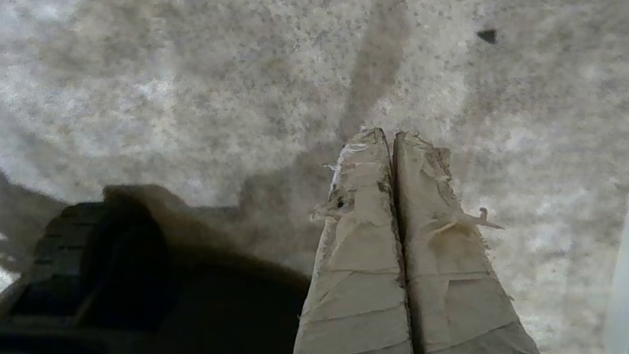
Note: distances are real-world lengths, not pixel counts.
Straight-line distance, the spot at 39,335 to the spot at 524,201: 424 mm.
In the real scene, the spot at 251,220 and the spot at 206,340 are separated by 126 mm, point to point.
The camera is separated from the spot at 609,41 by 315 mm.
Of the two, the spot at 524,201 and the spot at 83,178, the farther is the spot at 83,178.
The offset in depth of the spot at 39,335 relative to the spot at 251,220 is -132 mm.
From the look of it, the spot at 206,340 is 448 mm from the camera.
